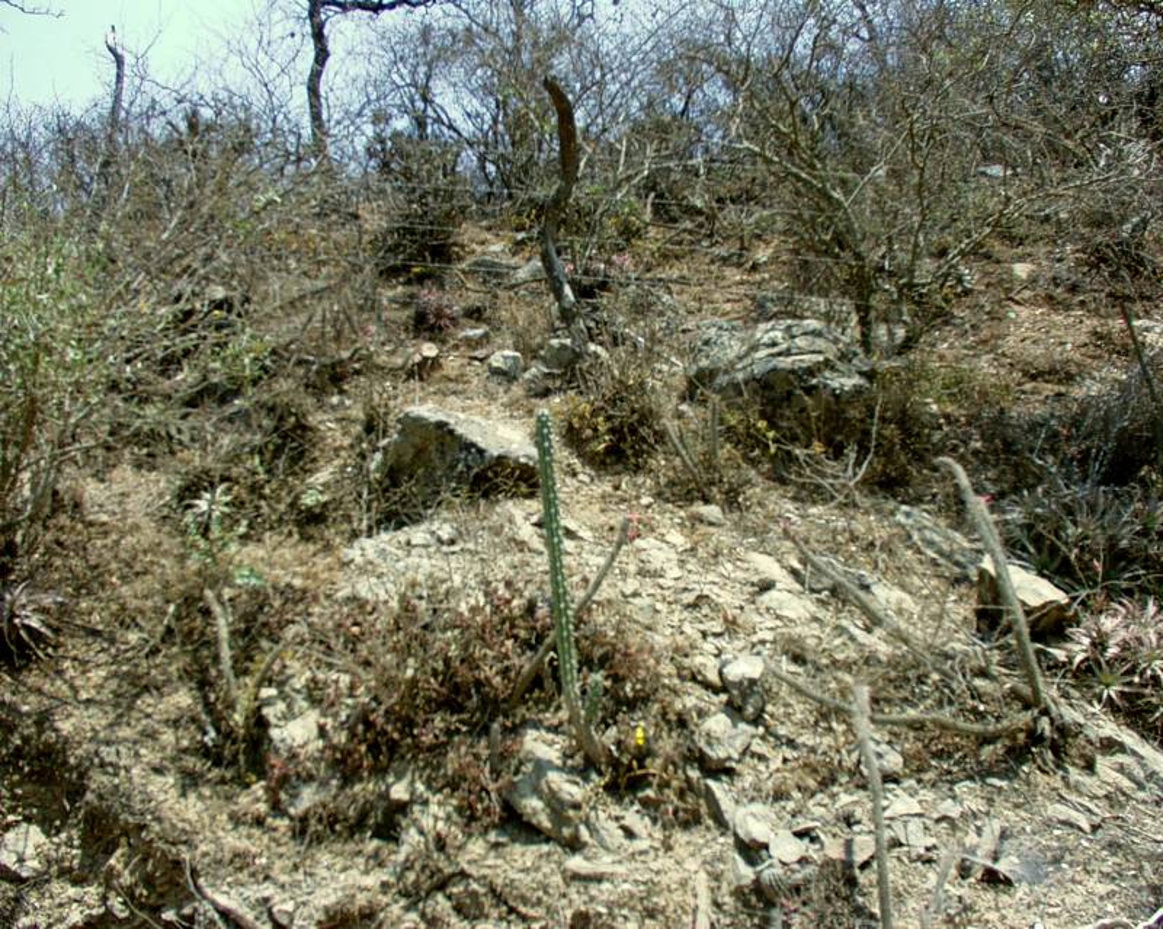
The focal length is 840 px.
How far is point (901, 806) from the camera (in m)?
2.549
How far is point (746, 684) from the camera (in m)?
2.826
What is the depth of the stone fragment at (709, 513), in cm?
383.8
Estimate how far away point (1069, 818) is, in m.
2.545
